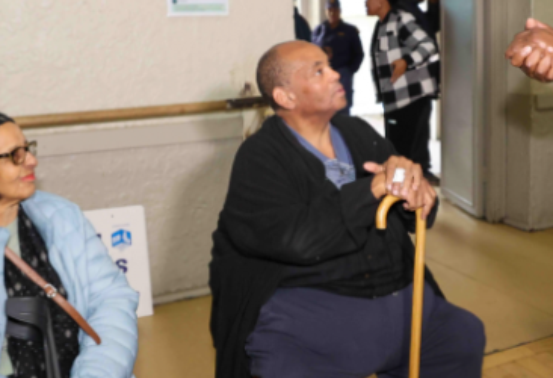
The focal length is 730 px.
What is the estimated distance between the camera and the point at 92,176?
3.17m

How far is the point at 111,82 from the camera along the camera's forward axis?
3138 millimetres

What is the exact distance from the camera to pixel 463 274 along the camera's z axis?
3.65 m

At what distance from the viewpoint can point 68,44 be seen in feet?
9.94

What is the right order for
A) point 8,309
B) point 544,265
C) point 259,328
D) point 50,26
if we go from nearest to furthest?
1. point 8,309
2. point 259,328
3. point 50,26
4. point 544,265

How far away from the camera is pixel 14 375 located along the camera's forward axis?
5.03 ft

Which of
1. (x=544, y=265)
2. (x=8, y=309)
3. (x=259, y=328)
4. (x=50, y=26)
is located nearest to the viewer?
(x=8, y=309)

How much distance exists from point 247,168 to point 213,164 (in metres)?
1.60

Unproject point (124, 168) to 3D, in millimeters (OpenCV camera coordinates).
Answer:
(-678, -90, 3226)

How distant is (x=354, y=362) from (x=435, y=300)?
31 cm

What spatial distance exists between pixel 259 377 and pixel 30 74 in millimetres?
1841

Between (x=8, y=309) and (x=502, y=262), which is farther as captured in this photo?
(x=502, y=262)

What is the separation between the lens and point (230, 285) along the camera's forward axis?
1827 mm

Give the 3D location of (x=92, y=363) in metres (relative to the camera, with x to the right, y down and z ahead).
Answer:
(-0.38, 0.36, 1.49)

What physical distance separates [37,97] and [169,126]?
0.59 meters

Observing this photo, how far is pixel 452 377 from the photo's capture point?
5.89 ft

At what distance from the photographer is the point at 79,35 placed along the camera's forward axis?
3042 mm

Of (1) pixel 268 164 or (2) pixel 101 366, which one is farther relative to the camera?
(1) pixel 268 164

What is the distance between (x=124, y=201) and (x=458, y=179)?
99.7 inches

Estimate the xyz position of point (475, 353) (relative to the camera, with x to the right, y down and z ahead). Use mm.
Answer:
(492, 407, 1820)

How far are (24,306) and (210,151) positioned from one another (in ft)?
6.53

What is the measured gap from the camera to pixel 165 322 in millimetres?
3201

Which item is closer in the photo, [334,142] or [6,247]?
[6,247]
